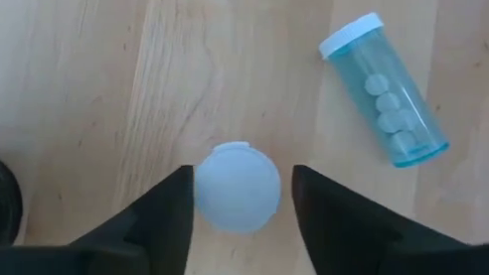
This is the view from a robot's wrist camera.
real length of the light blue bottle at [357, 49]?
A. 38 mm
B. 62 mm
B
